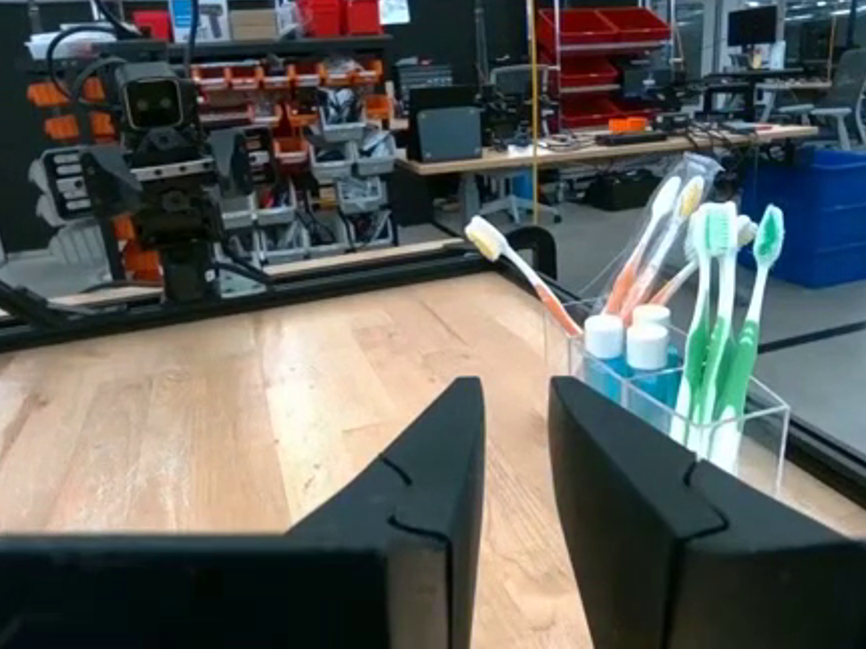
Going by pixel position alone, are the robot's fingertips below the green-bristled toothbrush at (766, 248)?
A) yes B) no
A

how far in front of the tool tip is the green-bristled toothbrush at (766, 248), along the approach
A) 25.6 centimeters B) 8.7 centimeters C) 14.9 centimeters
A

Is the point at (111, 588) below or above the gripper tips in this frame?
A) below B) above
A

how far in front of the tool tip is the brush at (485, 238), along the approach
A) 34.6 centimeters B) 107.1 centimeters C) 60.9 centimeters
A

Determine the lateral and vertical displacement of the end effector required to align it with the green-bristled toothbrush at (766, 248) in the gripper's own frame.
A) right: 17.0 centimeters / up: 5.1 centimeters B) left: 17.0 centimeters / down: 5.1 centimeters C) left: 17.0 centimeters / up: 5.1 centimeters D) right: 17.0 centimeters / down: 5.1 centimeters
D

